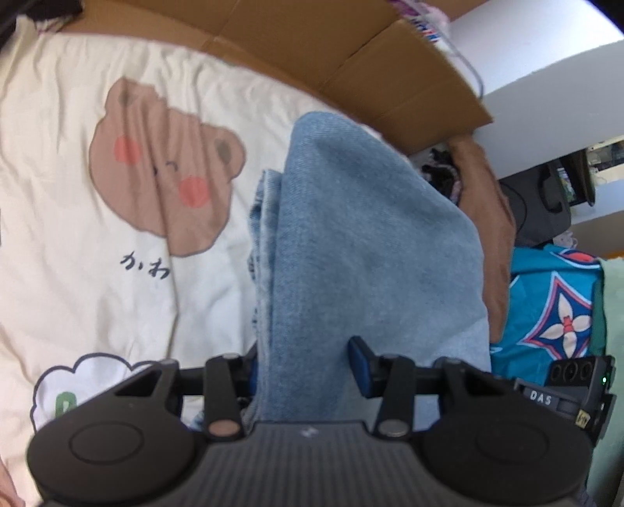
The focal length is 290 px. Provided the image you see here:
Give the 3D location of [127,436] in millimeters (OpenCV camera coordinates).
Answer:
(-42, 38, 48)

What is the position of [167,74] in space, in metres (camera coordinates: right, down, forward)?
(-0.169, -0.234, 0.249)

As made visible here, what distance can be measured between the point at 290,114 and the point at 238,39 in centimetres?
18.4

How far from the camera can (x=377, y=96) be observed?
1.321ft

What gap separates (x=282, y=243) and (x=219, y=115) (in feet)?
0.83

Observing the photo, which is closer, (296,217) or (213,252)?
(296,217)

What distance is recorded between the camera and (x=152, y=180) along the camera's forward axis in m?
0.23

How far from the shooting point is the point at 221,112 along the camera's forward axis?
286 millimetres

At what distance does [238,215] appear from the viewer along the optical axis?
27.9cm

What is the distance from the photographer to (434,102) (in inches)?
14.78

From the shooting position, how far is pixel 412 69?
0.34 m

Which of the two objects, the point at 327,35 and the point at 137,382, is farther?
the point at 327,35

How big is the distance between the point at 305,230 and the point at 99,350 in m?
0.19

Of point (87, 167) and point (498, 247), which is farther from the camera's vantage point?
point (498, 247)

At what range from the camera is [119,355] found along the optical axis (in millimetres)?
186

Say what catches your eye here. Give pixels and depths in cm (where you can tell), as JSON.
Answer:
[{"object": "folded blue denim garment", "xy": [367, 250]}, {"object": "cream bedspread", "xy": [78, 273], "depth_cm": 17.6}, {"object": "cardboard sheet", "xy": [312, 51], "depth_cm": 35.4}]

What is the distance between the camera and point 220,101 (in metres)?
0.29

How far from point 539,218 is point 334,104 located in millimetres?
797
